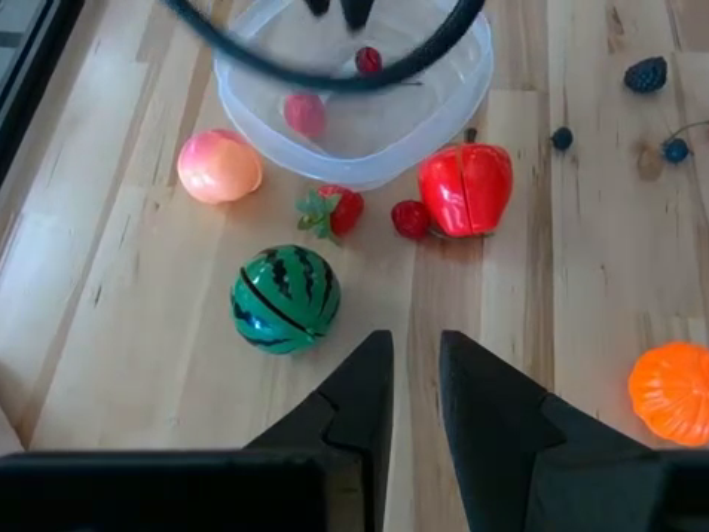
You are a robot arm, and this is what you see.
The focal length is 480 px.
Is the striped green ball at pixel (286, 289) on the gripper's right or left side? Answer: left
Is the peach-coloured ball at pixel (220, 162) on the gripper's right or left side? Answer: left
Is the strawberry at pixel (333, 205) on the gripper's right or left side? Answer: left
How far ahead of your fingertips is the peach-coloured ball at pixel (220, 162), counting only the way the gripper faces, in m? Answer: 0.217 meters
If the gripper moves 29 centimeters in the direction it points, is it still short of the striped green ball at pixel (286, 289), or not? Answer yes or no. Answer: no
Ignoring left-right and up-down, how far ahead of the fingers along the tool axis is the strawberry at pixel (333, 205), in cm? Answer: 20.2 centimeters
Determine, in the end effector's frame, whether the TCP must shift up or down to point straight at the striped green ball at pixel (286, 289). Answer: down
